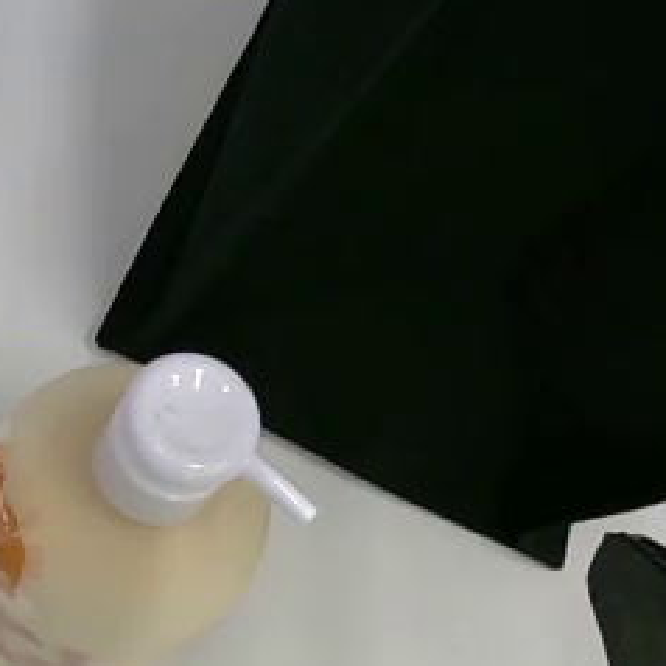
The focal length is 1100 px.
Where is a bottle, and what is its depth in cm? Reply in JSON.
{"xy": [130, 485], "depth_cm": 24.3}
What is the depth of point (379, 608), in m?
0.418
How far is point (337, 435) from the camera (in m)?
0.431
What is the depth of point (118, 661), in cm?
28.7
